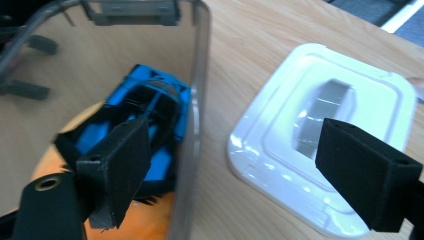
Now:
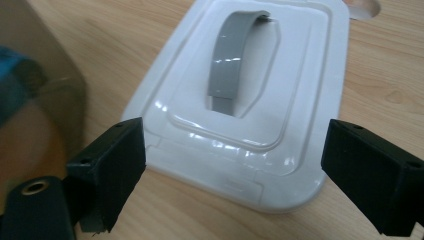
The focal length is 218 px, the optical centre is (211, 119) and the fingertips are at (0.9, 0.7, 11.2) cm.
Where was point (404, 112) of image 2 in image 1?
out of view
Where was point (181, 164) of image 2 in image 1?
[270, 185]
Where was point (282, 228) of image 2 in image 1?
out of view
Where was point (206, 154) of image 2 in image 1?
[289, 182]
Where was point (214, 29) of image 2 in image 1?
[302, 84]
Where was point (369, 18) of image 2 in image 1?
out of view
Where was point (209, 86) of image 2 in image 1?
[299, 134]
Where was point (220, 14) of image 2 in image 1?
[308, 70]
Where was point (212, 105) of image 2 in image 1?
[297, 147]
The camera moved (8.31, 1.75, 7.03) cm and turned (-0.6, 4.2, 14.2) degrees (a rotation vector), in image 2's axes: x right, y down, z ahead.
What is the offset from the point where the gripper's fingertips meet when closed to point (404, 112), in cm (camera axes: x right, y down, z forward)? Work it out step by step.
Same point in image 1: out of view, so can't triangulate
Estimated depth: about 17.4 cm
Right of the camera: about 15.6 cm
Down from the camera: about -0.6 cm
From the fingertips = (right, down, depth) - fingertips = (15.6, -0.6, 17.4) - (0.9, 0.7, 11.2) = (14.7, -1.3, 6.2) cm
Is that point where the fingertips would close? no
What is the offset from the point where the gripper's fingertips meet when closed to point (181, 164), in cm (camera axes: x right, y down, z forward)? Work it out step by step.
Same point in image 1: (270, 185)
Lens distortion: small
Corrected for the turn = (270, 185) rotated by (0.6, -4.2, -14.2) degrees = (267, 167)
Disparity in x = 267 - 181 = 86 px
Pixels from centre = 267 - 211 = 56 px
Depth = (focal length * move right - pixels from centre * move ahead) / disparity = (218 * 8.31 - 56 * 7.03) / 86 = (1811.58 - 393.68) / 86 = 1417.9 / 86 = 16.5 cm
Right of the camera = (x - centre x) * depth / focal length = (181 - 211) * 16.5 / 218 = -2.3 cm
Down from the camera = (y - centre y) * depth / focal length = (164 - 119) * 16.5 / 218 = 3.4 cm
From the fingertips = (right, down, depth) - fingertips = (-2.3, 3.4, 16.5) - (0.9, 0.7, 11.2) = (-3.2, 2.7, 5.3) cm
Is that point where the fingertips would close? no
